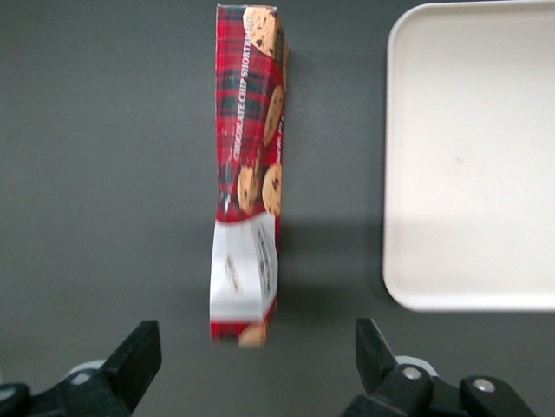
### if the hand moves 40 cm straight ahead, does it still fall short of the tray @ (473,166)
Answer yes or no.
No

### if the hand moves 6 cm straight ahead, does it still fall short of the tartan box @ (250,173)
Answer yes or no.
Yes

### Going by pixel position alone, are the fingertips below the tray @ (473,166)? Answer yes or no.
Yes

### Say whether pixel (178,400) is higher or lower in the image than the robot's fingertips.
Lower

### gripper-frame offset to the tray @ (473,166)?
Right 19.0 cm, then up 7.0 cm, then forward 15.5 cm

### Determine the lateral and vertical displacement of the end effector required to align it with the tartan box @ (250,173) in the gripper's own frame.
Left 0.8 cm, then up 6.7 cm

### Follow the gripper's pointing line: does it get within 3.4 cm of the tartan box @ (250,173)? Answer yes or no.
No

